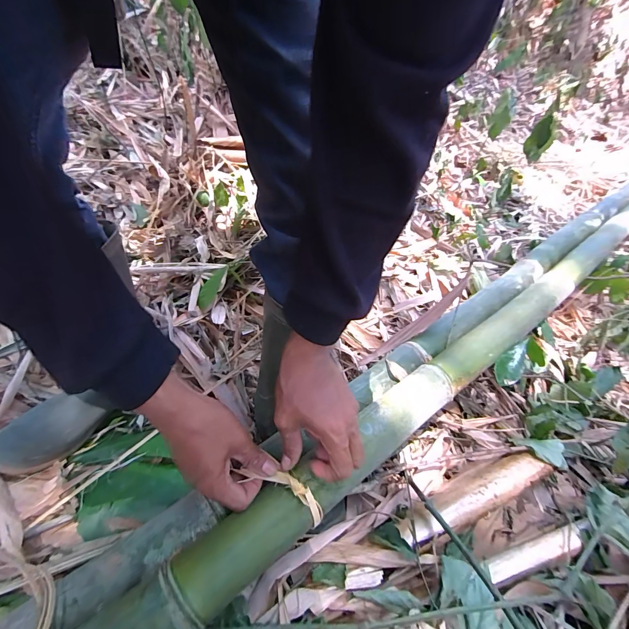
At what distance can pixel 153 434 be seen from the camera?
1.549 feet

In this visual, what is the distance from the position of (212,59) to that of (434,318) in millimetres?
1067

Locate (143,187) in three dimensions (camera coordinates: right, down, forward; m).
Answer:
(-0.434, -0.321, 0.827)

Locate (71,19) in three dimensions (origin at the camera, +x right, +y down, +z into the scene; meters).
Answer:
(-0.211, -0.256, 0.283)

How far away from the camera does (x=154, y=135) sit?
991 millimetres

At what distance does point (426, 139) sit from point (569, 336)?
0.81 metres

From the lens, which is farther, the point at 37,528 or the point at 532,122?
the point at 532,122

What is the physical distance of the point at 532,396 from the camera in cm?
64.7

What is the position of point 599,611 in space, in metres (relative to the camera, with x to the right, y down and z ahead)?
(0.304, 0.316, 0.347)

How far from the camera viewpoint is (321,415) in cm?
30.1

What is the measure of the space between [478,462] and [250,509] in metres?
0.37

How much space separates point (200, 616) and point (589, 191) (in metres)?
1.96

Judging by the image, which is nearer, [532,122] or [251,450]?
[251,450]

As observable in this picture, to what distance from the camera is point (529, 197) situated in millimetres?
1341

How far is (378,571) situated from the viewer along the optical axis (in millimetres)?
373

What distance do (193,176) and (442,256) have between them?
25.86 inches

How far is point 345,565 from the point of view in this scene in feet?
1.23

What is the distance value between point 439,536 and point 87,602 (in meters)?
0.37

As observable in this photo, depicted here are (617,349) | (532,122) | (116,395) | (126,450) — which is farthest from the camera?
(532,122)

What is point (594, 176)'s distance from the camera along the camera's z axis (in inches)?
58.72

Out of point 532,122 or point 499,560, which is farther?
point 532,122

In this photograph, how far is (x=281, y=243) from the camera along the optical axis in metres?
0.38

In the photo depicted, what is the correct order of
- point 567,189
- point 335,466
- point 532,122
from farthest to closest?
point 532,122
point 567,189
point 335,466
